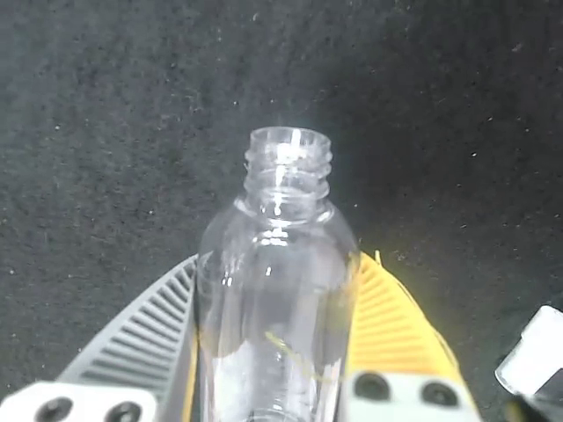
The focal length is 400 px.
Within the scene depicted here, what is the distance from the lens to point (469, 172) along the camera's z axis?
0.161 meters

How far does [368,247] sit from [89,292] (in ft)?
0.435

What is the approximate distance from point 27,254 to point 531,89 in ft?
0.734

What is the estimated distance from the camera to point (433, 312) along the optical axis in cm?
18.5

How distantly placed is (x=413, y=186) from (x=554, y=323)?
97mm

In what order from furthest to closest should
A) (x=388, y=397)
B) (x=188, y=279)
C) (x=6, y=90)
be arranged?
(x=6, y=90)
(x=188, y=279)
(x=388, y=397)

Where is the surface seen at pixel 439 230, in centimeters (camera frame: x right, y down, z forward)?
(6.8, 0.7, 17.1)

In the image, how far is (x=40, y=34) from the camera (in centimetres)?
14.9

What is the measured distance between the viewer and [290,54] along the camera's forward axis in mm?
149

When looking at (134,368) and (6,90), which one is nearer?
(134,368)

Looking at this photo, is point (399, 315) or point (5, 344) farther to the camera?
point (5, 344)

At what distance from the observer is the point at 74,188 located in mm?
172

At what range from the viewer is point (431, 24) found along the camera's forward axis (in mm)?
143

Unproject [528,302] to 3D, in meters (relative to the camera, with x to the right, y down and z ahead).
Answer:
(0.112, 0.040, 0.181)

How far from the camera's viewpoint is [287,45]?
5.82 inches

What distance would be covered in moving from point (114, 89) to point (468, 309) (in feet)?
0.589

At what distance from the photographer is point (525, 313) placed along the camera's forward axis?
0.600ft
